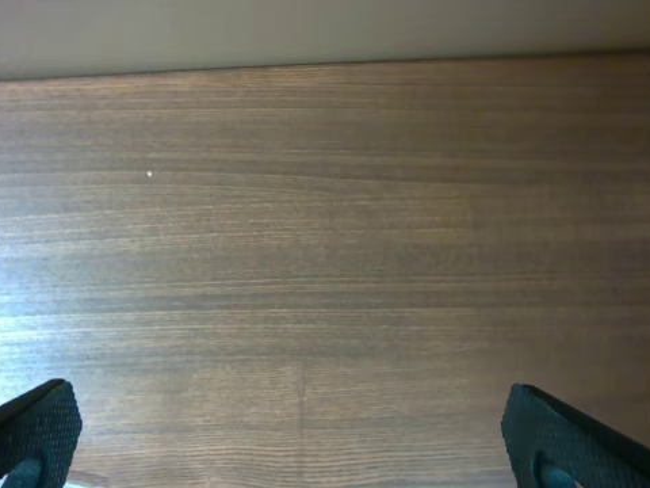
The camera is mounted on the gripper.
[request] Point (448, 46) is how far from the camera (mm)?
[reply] 457mm
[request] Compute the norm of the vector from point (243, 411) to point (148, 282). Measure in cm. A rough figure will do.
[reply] 14cm
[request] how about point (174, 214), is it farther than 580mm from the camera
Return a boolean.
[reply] false
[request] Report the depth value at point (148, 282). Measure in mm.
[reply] 380mm
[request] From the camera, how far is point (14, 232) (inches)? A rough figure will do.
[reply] 15in
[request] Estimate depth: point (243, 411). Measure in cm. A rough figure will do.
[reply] 36cm
